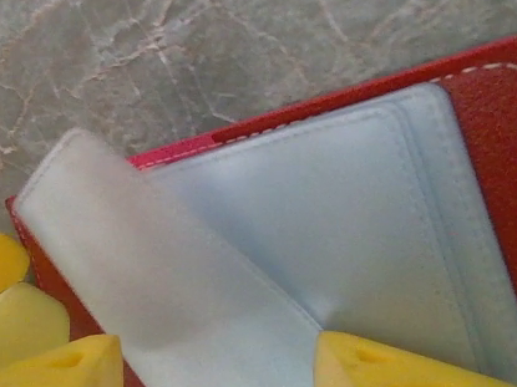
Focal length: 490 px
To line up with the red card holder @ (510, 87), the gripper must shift right.
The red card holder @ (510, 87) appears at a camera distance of 7 cm.
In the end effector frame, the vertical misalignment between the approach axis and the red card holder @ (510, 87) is 5 cm up.
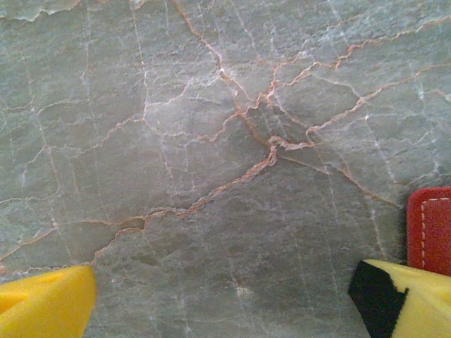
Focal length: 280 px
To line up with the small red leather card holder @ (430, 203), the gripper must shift right.
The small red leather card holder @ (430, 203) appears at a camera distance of 8 cm.
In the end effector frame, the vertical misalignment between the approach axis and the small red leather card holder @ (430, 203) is 3 cm up.
